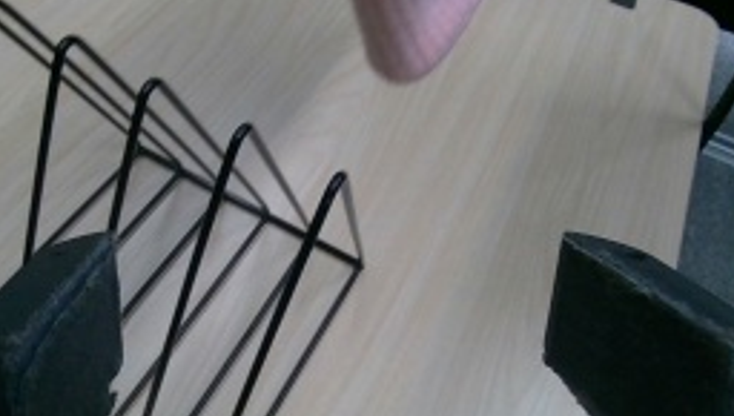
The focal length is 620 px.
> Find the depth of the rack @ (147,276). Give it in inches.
13.3 inches.
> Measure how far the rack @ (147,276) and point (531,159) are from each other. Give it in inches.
10.7 inches.
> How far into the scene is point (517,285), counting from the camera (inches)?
15.2 inches.
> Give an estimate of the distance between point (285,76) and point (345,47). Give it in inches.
2.4 inches.
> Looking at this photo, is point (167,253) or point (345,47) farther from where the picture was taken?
Point (345,47).
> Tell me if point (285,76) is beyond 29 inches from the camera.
No.
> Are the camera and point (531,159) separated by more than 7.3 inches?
Yes.
